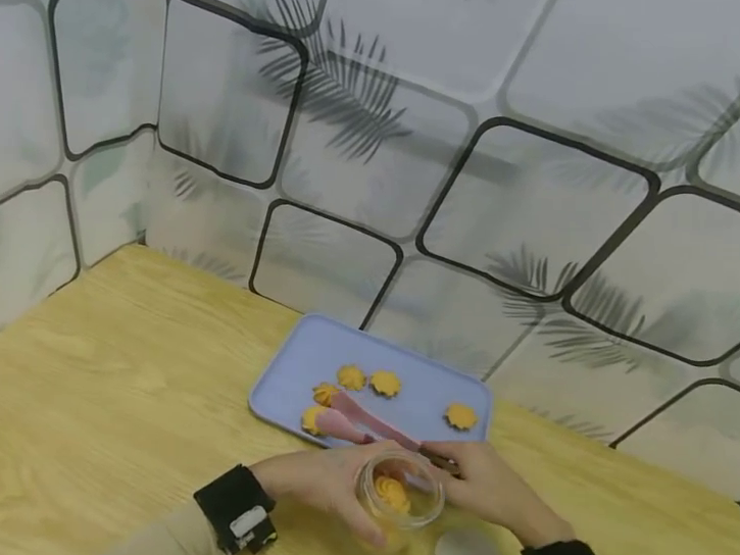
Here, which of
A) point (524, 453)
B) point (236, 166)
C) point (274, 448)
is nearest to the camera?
point (274, 448)

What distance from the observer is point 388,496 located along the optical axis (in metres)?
0.489

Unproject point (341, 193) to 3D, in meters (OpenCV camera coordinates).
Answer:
(-0.037, -0.116, 0.615)

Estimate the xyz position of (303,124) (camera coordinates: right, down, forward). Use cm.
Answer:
(-7.8, -19.7, 57.4)

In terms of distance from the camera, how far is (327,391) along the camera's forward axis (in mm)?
622

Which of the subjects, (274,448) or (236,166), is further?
(236,166)

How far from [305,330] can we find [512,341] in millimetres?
283

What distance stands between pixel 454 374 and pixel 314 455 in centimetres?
32.3

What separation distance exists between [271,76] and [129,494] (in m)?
0.513

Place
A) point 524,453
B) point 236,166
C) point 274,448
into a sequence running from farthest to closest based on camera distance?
point 524,453 > point 236,166 > point 274,448

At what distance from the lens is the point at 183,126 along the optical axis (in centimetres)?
60.9

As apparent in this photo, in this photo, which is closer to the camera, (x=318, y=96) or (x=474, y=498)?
(x=474, y=498)

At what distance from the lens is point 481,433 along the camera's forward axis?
2.157 feet

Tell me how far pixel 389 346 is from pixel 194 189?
37.2 centimetres

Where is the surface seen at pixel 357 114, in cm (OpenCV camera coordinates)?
(-1.5, -20.0, 55.5)

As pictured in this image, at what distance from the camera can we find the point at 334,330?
2.348 feet

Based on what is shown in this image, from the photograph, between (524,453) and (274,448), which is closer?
(274,448)

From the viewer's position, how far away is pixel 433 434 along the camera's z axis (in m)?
0.630

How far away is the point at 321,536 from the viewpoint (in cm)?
50.3

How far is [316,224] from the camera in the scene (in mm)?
654

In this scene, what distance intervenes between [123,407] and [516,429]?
524 millimetres

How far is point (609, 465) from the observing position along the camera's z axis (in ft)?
2.345

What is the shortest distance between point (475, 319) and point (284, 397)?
0.279 metres
